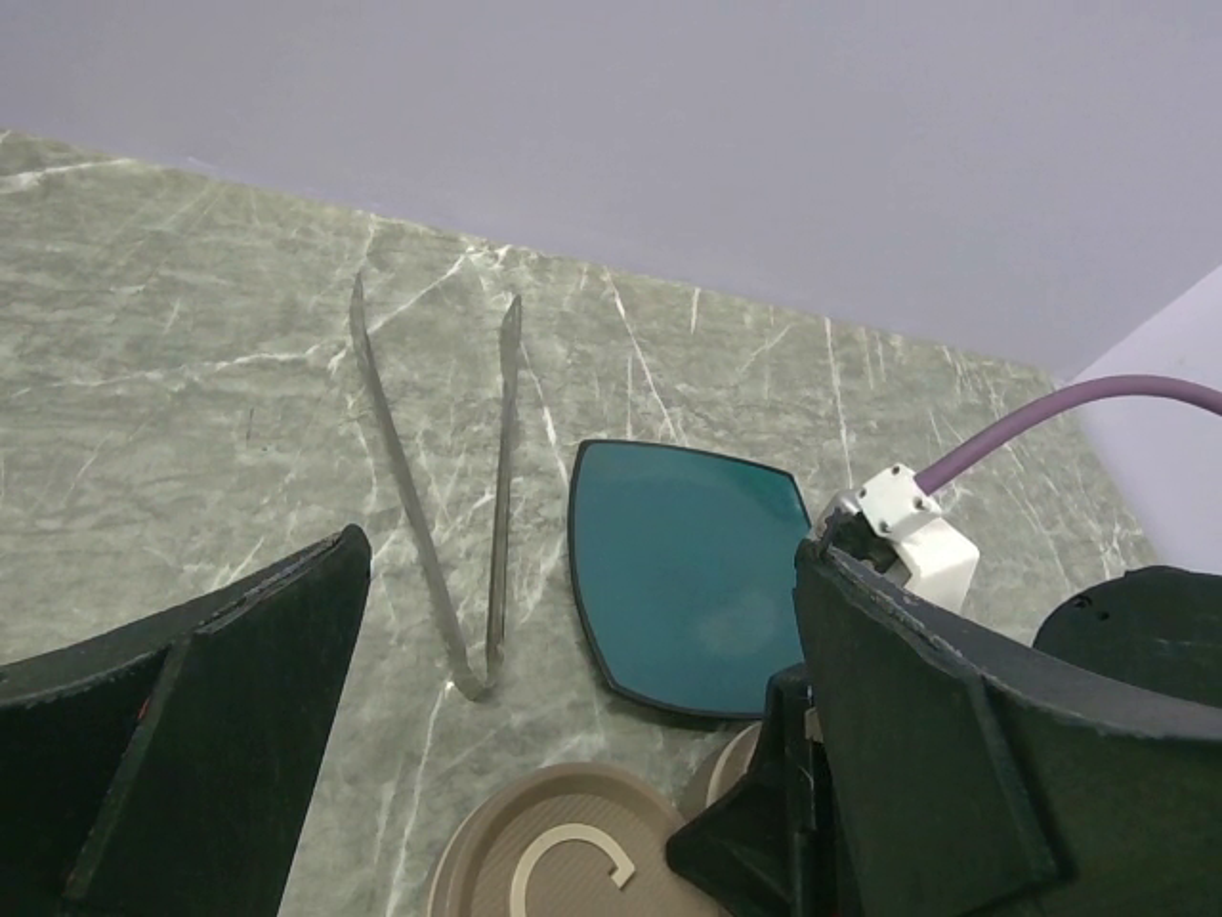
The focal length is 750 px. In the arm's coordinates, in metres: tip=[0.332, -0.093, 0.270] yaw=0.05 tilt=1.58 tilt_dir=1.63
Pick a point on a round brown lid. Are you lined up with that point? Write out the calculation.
Round brown lid: at (569, 841)
Where the gripper would land, going straight down: (366, 842)
Offset right in the picture: about 0.072 m
Offset up in the picture: about -0.005 m
Picture right, in the arm's axes = (cos(yaw), sin(yaw)) = (cos(0.05), sin(0.05)) = (0.999, 0.050)
Picture up, in the arm's axes = (-sin(yaw), cos(yaw)) = (-0.050, 0.999)
Move = offset right * picture right + offset up * picture up = 0.072 * (0.999, 0.050) + (-0.005) * (-0.050, 0.999) = (0.072, -0.001) m
Target = tip + move = (0.332, -0.093) + (0.072, -0.001) = (0.404, -0.094) m
Length of the move = sqrt(0.072^2 + (-0.001)^2) = 0.072 m
Lined up (within 0.02 m)? 0.072 >= 0.02, so no
